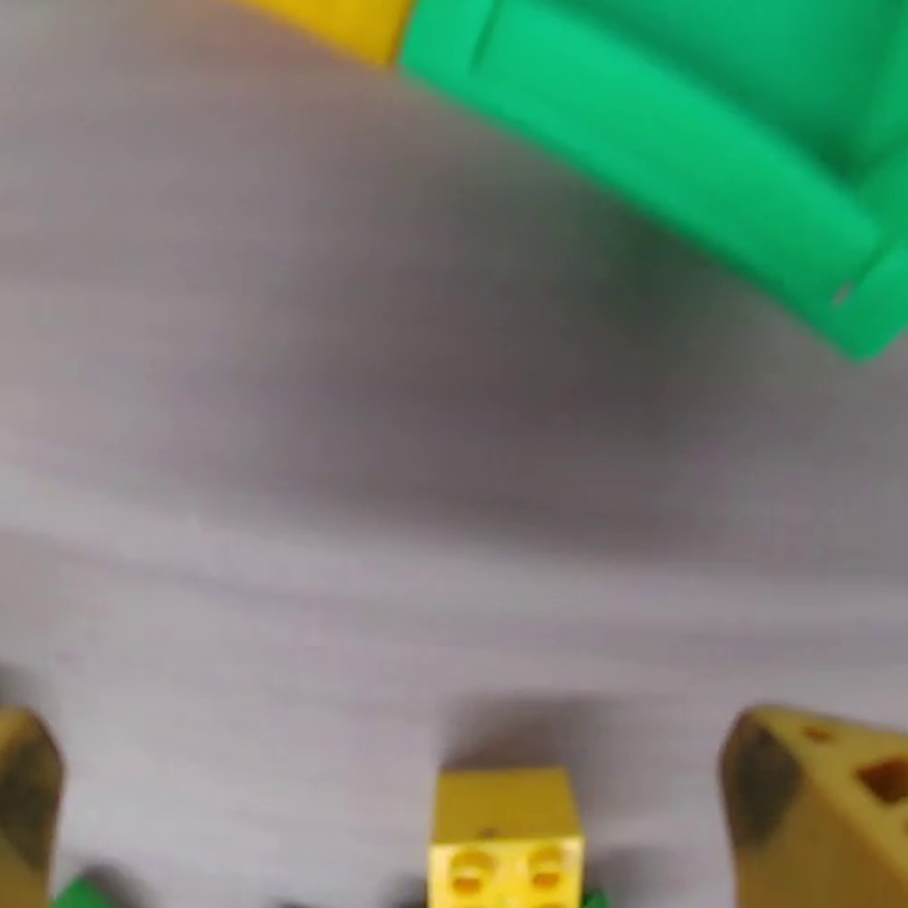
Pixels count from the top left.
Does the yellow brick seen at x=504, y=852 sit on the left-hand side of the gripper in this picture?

no

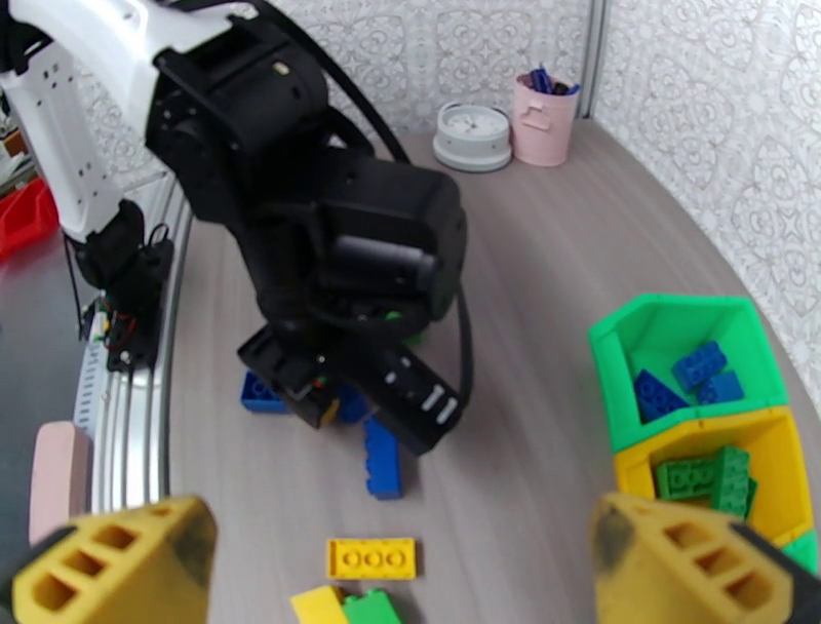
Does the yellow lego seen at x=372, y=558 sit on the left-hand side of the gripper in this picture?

yes

